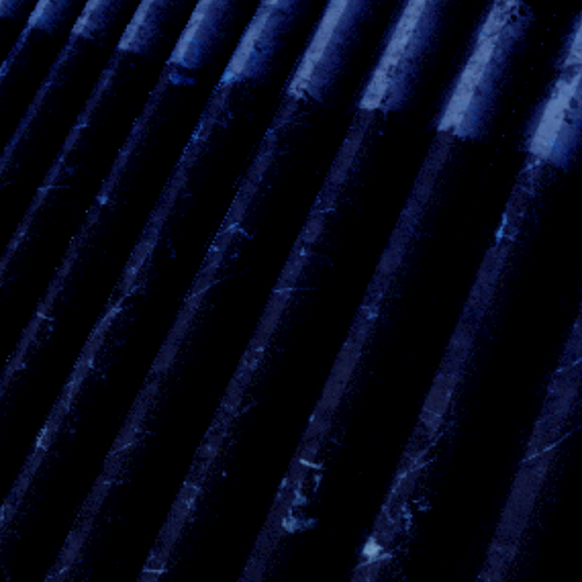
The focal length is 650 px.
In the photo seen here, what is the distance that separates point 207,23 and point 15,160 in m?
1.67

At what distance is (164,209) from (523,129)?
7.06ft

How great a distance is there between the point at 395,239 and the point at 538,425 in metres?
1.13

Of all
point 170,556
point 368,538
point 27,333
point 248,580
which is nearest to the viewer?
point 368,538

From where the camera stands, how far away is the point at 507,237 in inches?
121

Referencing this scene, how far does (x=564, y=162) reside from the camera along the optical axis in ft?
10.1

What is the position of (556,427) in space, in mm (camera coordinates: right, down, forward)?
(1161, 588, 2779)

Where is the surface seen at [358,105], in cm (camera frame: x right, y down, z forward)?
(40, -108, 366)

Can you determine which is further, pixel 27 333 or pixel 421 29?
pixel 27 333

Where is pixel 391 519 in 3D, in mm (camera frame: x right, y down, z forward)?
(468, 1019, 3007)

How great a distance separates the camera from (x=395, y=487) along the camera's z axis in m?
3.03

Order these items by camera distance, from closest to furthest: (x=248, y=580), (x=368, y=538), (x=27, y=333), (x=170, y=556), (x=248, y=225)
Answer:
(x=368, y=538) → (x=248, y=580) → (x=170, y=556) → (x=248, y=225) → (x=27, y=333)

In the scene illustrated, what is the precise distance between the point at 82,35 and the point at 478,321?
11.8 feet

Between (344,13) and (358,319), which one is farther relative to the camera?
(344,13)

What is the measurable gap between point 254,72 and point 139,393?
2046 millimetres

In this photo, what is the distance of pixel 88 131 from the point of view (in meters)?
4.54

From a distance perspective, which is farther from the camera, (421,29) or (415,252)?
(421,29)

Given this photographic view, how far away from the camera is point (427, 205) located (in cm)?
330

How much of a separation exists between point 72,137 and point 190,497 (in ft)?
8.30

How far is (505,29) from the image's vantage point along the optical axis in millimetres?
3352

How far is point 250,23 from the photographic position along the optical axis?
4.20 metres

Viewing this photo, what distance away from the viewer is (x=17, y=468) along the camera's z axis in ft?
13.8

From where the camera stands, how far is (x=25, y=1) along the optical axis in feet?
17.5
